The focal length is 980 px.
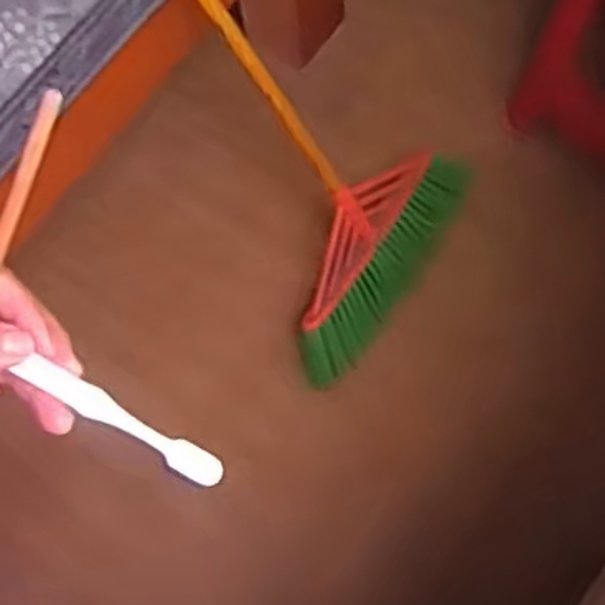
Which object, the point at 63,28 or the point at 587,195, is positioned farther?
the point at 587,195

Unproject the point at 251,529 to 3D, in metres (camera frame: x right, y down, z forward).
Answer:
(-0.078, 0.345, 1.467)

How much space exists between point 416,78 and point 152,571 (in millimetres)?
865

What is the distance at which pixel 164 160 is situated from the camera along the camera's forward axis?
158.8cm

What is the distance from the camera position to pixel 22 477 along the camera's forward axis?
59.70 inches

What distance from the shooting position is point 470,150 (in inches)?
61.74

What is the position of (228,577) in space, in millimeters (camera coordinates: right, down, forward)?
(-112, 413, 1448)

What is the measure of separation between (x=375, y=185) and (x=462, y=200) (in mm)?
207

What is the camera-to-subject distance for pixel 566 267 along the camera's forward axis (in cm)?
155.6

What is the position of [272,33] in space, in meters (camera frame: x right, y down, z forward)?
(-0.042, -0.399, 1.543)

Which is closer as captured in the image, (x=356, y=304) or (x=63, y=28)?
(x=63, y=28)

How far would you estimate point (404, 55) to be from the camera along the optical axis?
1585 mm

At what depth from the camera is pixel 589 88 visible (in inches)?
59.00

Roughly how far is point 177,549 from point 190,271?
16.82 inches

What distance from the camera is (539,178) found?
1.55 m

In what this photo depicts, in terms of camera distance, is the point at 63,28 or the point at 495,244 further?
the point at 495,244

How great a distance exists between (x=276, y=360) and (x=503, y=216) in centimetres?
43.0

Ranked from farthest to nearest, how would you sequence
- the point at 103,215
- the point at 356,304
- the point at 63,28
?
the point at 103,215, the point at 356,304, the point at 63,28

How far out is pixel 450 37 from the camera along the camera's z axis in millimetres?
1555

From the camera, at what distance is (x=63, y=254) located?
5.166 feet

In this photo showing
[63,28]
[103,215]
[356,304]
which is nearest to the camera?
[63,28]

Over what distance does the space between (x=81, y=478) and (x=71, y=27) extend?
709mm

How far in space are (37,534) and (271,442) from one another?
38.8cm
